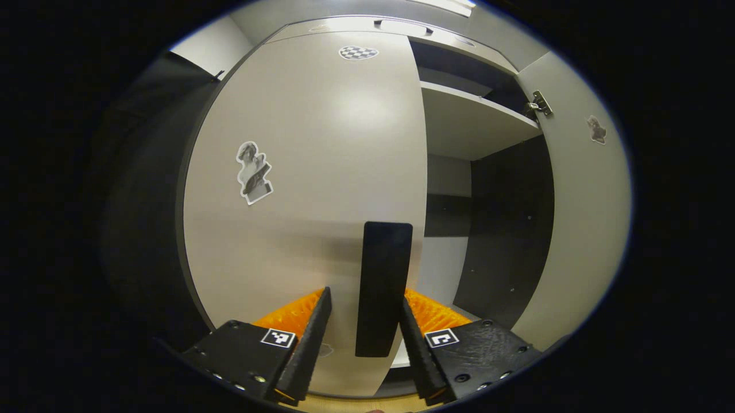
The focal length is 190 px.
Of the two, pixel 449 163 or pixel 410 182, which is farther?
pixel 449 163

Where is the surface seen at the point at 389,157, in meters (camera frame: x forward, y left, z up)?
(0.133, -0.017, 0.045)

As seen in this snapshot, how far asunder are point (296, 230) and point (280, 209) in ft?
0.074

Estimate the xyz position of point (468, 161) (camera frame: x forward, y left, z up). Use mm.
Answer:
(420, -272, 147)

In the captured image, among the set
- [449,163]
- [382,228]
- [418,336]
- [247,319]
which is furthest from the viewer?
[449,163]

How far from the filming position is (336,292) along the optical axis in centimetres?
13.3

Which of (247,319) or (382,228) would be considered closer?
(382,228)

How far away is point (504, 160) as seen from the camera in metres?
0.288

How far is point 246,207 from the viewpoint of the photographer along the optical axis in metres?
0.131

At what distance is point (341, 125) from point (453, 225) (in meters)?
0.411

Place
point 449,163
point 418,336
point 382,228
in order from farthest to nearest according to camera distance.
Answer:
point 449,163 → point 382,228 → point 418,336

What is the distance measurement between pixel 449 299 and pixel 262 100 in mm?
644

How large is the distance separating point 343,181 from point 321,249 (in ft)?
0.196

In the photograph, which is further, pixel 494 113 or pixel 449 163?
pixel 449 163

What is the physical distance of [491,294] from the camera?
0.289 metres

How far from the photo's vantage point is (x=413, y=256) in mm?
132

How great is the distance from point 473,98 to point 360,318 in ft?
0.912

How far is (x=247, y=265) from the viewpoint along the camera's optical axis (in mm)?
130

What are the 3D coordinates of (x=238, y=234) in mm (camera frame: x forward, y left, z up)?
(130, 111, -25)

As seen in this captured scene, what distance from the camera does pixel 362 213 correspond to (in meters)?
0.133

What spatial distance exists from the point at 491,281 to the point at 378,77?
0.449 m

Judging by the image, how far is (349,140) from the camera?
13.3 cm

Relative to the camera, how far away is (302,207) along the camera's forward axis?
13.2 cm
